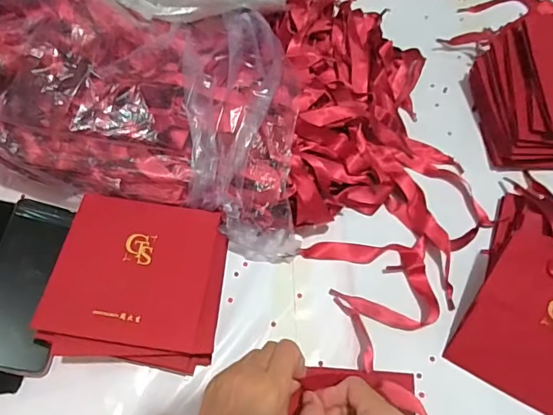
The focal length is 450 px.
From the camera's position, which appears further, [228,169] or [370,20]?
[370,20]

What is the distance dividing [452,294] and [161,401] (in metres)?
0.309

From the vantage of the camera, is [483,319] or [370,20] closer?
[483,319]

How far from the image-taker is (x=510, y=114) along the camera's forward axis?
20.87 inches

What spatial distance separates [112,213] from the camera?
0.437 meters

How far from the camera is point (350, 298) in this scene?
46.9 cm

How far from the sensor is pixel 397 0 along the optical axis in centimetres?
67.8

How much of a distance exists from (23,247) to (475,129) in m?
0.535

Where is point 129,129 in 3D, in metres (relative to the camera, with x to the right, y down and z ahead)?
(-0.135, -0.072, 0.409)

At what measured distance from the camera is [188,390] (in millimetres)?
424

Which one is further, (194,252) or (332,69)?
(332,69)

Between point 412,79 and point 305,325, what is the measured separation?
344 millimetres

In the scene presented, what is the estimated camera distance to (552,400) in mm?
433

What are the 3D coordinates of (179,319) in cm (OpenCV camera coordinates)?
(-8.7, 10.0, 40.1)

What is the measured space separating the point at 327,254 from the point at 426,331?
0.399ft

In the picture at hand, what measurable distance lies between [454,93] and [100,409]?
55.2 cm

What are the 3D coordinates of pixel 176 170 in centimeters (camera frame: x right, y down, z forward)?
(-9.8, -3.6, 43.7)

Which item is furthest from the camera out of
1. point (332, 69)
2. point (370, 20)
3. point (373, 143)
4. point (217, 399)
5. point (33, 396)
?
point (370, 20)

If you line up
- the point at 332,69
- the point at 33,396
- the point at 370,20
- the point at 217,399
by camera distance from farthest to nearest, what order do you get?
the point at 370,20 → the point at 332,69 → the point at 33,396 → the point at 217,399

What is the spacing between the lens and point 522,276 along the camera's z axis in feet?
1.423

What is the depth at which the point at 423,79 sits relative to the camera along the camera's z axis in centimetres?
61.6

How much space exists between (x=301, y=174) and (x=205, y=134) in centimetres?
10.0

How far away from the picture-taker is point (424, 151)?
1.816ft
